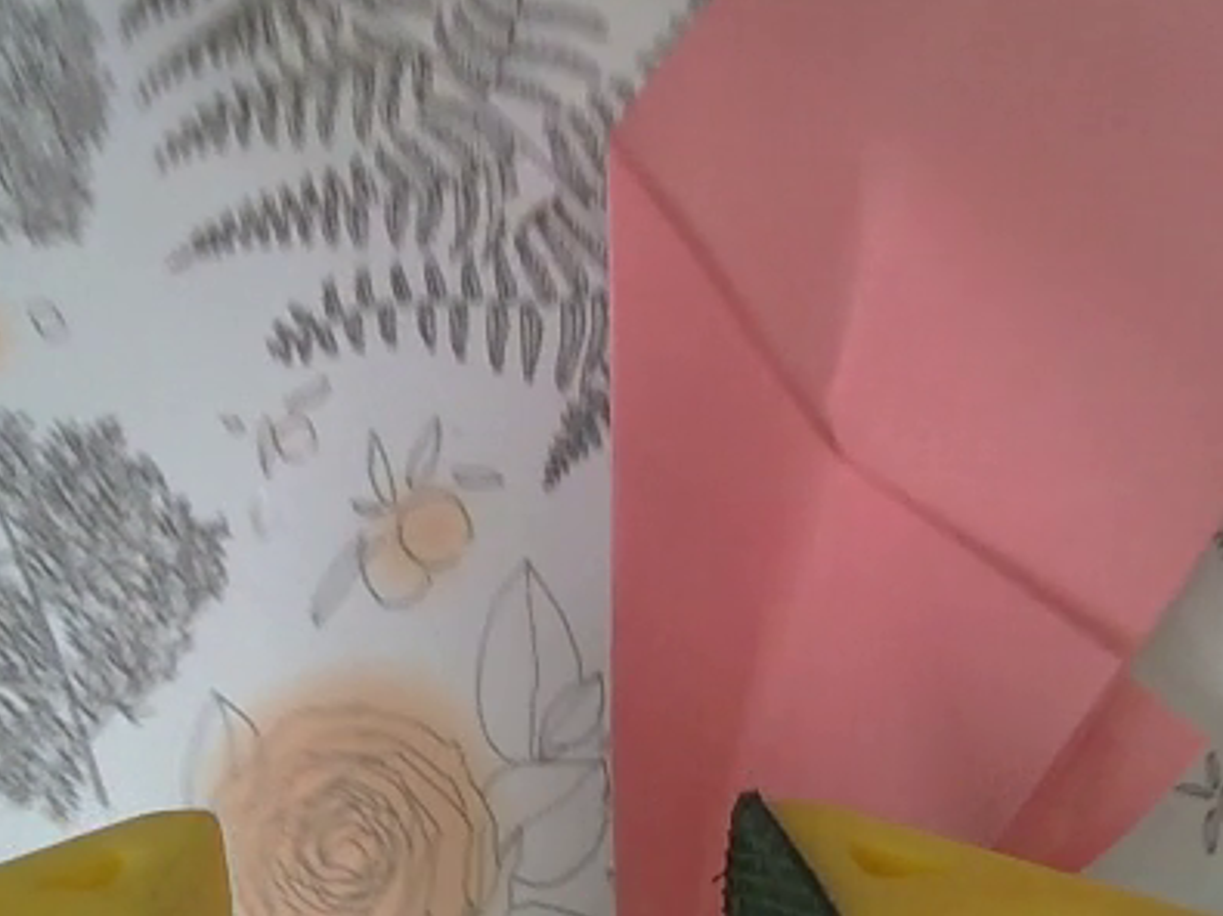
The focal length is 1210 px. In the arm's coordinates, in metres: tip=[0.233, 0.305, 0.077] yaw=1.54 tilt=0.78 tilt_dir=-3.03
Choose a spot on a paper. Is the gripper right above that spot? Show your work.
Paper: pixel (958, 375)
Going straight down, the gripper lands at: (551, 843)
Gap right in the image: about 0.055 m
Gap up in the image: about 0.057 m
Image right, in the arm's axes = (cos(yaw), sin(yaw)) = (cos(1.54), sin(1.54)) = (0.031, 1.000)
Image up, in the arm's axes = (-sin(yaw), cos(yaw)) = (-1.000, 0.031)
Move = gap right * image right + gap up * image up = 0.055 * (0.031, 1.000) + 0.057 * (-1.000, 0.031) = (-0.055, 0.057) m
Target = tip + move = (0.233, 0.305) + (-0.055, 0.057) = (0.178, 0.362) m
Distance to move = sqrt((-0.055)^2 + 0.057^2) = 0.079 m
Lined up (within 0.02 m)? 0.079 >= 0.02, so no
